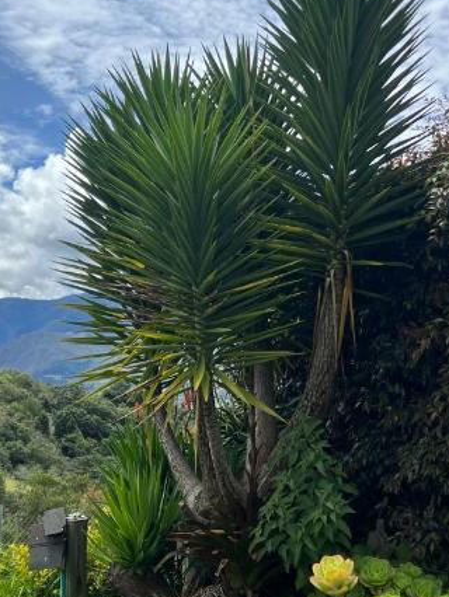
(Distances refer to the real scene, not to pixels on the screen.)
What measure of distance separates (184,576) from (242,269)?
2.28 meters

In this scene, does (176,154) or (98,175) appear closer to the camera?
(176,154)

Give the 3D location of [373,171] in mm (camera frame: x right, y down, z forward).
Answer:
(1036, -882, 5433)

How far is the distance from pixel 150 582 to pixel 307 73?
4.01 meters

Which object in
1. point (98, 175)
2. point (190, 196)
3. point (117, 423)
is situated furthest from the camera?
point (117, 423)

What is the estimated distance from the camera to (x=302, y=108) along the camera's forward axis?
5.39 meters

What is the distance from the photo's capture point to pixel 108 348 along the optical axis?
610cm

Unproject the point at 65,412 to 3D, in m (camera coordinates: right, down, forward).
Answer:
(-6.28, 4.50, 31.39)

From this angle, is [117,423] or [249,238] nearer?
[249,238]

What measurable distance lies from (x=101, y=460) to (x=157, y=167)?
3334 millimetres

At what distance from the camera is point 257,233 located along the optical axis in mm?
5478

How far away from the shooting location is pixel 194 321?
5.09 m

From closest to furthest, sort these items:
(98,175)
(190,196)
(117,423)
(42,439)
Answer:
(190,196), (98,175), (117,423), (42,439)

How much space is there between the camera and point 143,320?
19.5 ft

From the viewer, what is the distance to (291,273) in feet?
18.7

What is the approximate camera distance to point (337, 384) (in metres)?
5.83

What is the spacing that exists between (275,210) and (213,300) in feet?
3.24

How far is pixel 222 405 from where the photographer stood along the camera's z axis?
6.62 meters

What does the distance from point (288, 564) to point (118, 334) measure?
2.19 meters

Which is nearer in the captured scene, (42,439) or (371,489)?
(371,489)

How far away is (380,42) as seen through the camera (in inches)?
214

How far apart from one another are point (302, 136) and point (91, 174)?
1819 millimetres

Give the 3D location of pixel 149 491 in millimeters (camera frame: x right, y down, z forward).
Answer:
(-586, 1509, 6206)
